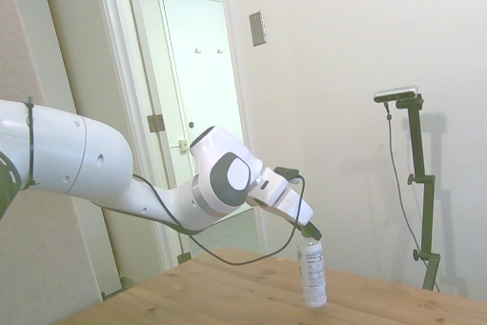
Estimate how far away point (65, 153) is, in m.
0.46
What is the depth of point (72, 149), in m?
0.47
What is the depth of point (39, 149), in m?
0.44
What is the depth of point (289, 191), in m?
0.74
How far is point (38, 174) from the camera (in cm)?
45.4
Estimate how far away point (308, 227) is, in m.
0.84
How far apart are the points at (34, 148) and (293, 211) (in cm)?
43.8
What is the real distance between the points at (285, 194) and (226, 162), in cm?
13.6
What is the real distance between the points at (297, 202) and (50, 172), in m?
0.42
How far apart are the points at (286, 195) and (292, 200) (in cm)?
1.4
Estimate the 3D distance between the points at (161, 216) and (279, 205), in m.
0.22
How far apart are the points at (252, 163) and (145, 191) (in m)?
0.21
